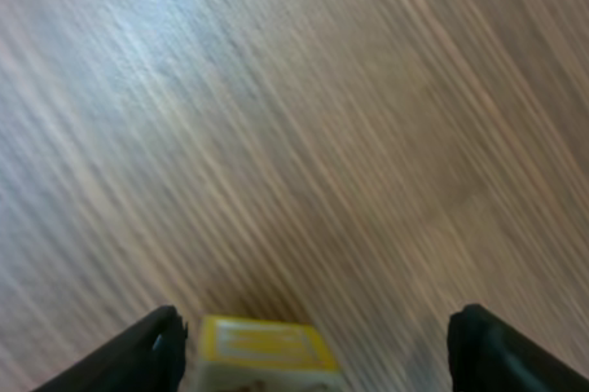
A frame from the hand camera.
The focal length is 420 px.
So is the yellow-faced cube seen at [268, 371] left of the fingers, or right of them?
left

